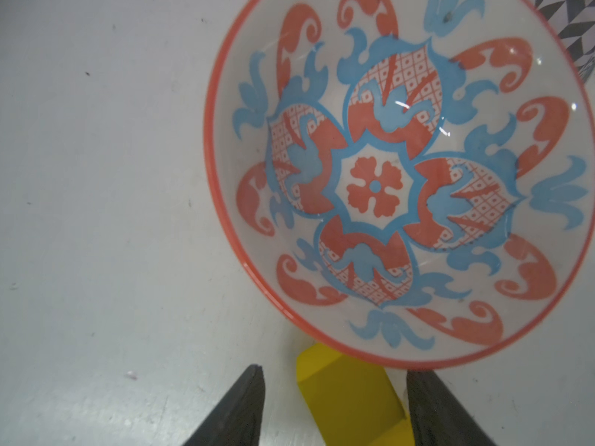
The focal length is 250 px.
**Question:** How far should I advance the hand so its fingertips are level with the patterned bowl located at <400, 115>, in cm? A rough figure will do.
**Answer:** The remaining forward travel before the fingers are even with the patterned bowl located at <400, 115> is 7 centimeters.

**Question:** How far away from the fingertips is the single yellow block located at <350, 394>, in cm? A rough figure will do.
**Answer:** Measured at the fingertips, my distance to the single yellow block located at <350, 394> is 1 centimeter.

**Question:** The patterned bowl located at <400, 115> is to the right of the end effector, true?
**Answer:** Yes.

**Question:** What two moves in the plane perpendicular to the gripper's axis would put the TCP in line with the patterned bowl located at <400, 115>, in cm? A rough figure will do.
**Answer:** Aligning the claw with the patterned bowl located at <400, 115> in gripper coordinates takes 3 centimeters right and 8 centimeters up.

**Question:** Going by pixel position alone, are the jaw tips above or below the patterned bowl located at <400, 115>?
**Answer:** In the picture, the jaw tips are below the patterned bowl located at <400, 115>.

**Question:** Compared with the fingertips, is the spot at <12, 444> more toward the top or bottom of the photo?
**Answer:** The spot at <12, 444> is closer to the bottom edge than the fingertips.

